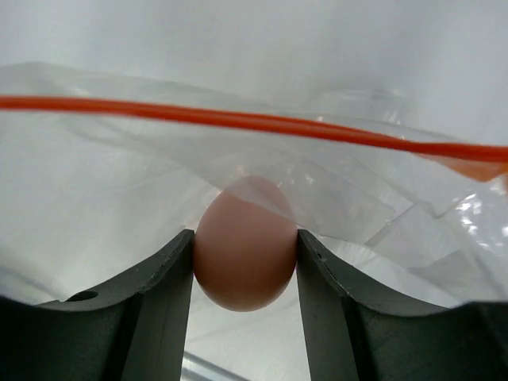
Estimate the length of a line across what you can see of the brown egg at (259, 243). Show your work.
Physical size ≈ 4.2 cm
Opposite edges: (194, 243), (295, 243)
Apparent size = 295 - 194 = 101 px
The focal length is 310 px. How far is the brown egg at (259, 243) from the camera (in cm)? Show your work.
Depth = focal length · physical size / apparent size = 310 · 4.2 / 101 = 12.9 cm
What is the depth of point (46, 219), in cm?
25.2
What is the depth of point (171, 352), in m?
0.094
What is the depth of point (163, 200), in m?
0.237
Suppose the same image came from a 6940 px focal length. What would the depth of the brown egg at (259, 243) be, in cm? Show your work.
Depth = focal length · physical size / apparent size = 6940 · 4.2 / 101 = 288.6 cm
